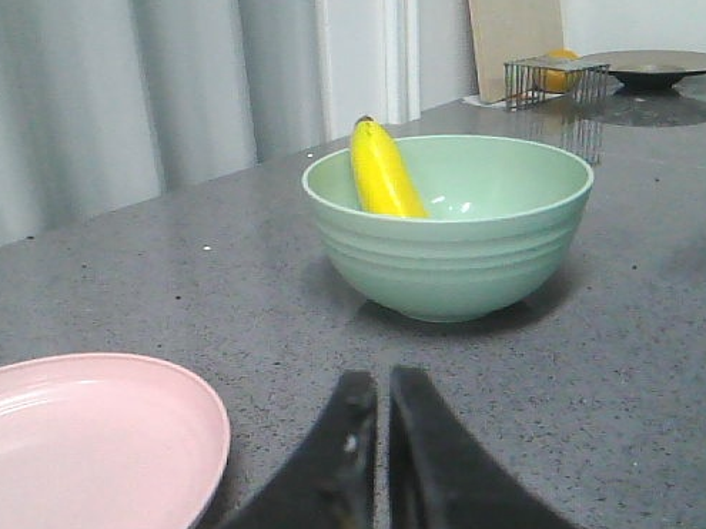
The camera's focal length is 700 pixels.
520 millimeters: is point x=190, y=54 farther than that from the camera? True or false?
true
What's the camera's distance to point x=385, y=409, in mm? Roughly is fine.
102 millimeters
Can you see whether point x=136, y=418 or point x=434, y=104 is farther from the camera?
point x=434, y=104
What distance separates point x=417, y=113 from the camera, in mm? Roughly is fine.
1055 millimeters
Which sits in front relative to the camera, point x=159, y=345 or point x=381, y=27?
point x=159, y=345
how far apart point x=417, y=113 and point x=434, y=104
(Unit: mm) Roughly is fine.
68 millimeters
